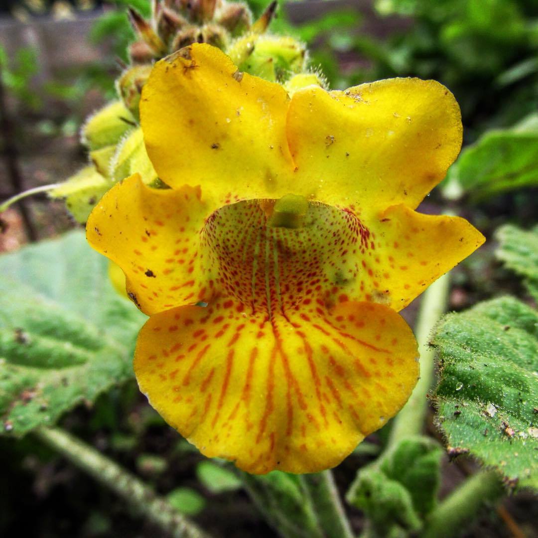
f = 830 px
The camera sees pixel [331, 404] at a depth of 84 mm.
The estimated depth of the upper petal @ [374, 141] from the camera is 85 mm.
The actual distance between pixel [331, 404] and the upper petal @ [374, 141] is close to 27 mm.
